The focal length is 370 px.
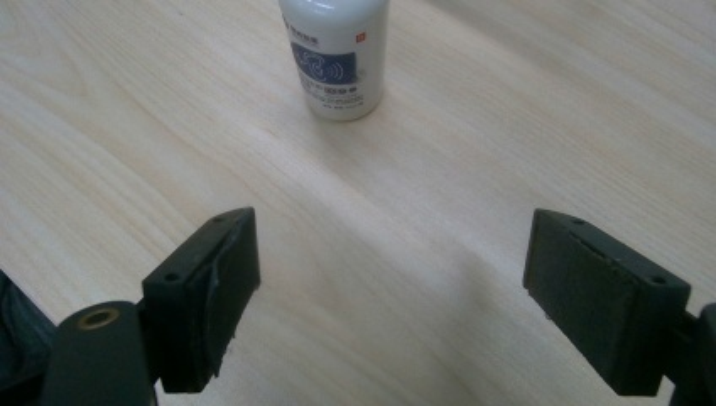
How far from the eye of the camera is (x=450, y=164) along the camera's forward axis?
5.23 inches

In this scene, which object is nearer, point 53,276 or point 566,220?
point 566,220

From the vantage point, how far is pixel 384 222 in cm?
12.8

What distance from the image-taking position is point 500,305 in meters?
0.119

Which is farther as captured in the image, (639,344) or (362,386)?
(362,386)

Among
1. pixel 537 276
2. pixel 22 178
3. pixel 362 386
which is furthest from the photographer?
pixel 22 178

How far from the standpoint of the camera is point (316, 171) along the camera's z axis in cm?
13.4

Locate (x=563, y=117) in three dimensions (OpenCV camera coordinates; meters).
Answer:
(0.077, -0.032, 0.136)

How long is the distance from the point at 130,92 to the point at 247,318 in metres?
0.102

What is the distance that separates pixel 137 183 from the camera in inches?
5.33

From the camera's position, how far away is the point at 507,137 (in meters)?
0.135

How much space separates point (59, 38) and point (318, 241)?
14.3 centimetres

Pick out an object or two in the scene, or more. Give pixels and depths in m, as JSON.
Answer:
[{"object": "small white bottle", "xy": [335, 56], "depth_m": 0.104}]

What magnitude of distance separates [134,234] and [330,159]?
0.075m

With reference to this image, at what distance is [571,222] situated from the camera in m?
0.083

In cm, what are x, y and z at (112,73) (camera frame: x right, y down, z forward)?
(-10.0, -5.3, 14.9)

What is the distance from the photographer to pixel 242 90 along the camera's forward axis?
0.145 m

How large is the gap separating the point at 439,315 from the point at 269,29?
0.427ft
